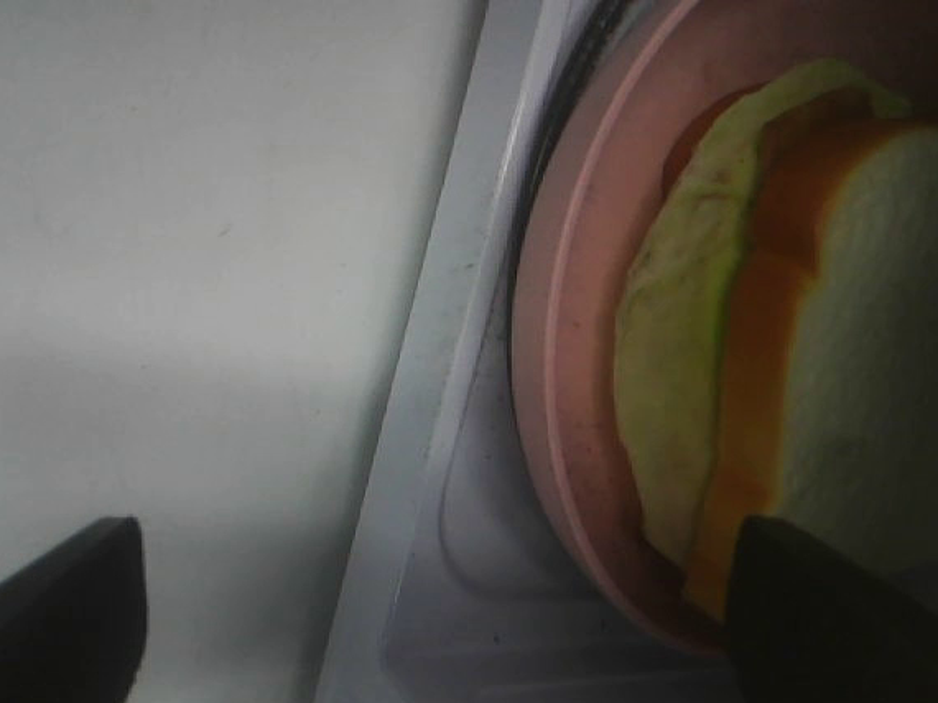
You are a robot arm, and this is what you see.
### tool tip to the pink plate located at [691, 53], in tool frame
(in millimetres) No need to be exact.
69 to the right, then 71 up, then 132 forward

